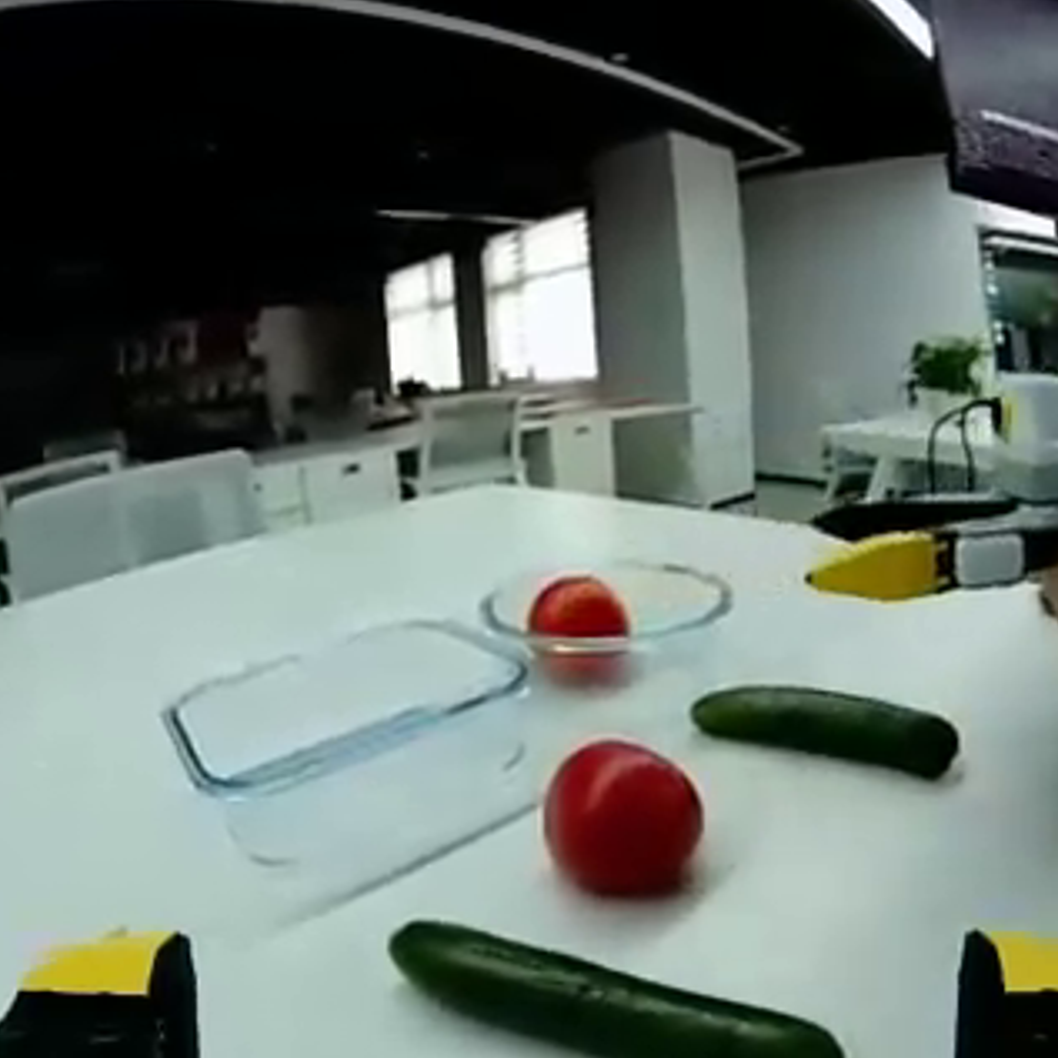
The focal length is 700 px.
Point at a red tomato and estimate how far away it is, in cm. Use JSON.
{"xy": [622, 809], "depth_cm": 27.2}
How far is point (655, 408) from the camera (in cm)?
363.2
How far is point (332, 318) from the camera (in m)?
4.148
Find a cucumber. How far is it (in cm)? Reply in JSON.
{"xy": [555, 999], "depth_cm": 20.2}
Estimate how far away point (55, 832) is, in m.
0.322
